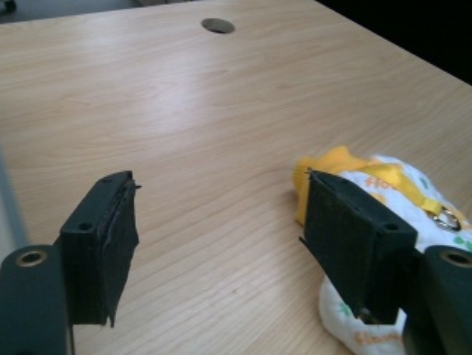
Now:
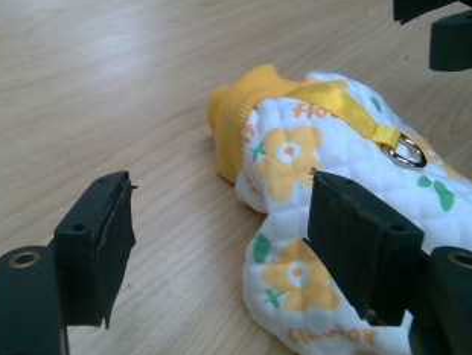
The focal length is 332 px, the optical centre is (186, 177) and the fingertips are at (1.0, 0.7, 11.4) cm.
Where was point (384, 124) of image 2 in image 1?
[429, 197]
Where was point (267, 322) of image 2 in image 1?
[337, 328]
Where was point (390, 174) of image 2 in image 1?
[434, 232]
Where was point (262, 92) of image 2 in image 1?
[341, 166]
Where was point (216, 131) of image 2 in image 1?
[301, 188]
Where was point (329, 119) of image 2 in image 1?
[390, 190]
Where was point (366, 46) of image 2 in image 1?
[414, 132]
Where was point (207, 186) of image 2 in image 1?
[288, 228]
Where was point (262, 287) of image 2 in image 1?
[337, 300]
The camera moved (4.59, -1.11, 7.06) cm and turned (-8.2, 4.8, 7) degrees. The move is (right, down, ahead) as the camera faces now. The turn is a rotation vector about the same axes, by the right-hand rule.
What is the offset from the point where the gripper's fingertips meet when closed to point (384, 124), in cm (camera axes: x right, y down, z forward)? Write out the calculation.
Same point in image 1: (429, 197)
Lens distortion: small
Without the rotation = (429, 197) rotated by (8.2, -4.8, -7) degrees = (388, 123)
Disparity in x = 388 - 384 = 4 px, too small to triangulate
Depth ≈ 14.4 cm
Right of the camera = (x - centre x) · depth / focal length = (384 - 186) · 14.4 / 332 = 8.6 cm
Down from the camera = (y - centre y) · depth / focal length = (124 - 177) · 14.4 / 332 = -2.3 cm
Offset = (right, down, depth) - fingertips = (8.6, -2.3, 14.4) - (1.0, 0.7, 11.4) = (7.6, -3.0, 3.0) cm
Would the fingertips close on that exact spot? no
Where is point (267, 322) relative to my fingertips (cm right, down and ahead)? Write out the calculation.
Same point in image 1: (337, 328)
Lens distortion: small
Without the rotation = (337, 328) rotated by (8.2, -4.8, -7) degrees = (311, 254)
Disparity in y = 254 - 322 = -68 px
Pixels from centre = 254 - 177 = 77 px
Depth = (focal length · move down - pixels from centre · move ahead) / disparity = (332 · (-1.11) - 77 · 7.06) / (-68) = (-368.52 - 543.62) / (-68) = -912.14 / (-68) = 13.4 cm
Right of the camera = (x - centre x) · depth / focal length = (267 - 186) · 13.4 / 332 = 3.3 cm
Down from the camera = (y - centre y) · depth / focal length = (322 - 177) · 13.4 / 332 = 5.9 cm
Offset = (right, down, depth) - fingertips = (3.3, 5.9, 13.4) - (1.0, 0.7, 11.4) = (2.3, 5.2, 2.0) cm
Would the fingertips close on that exact spot? no
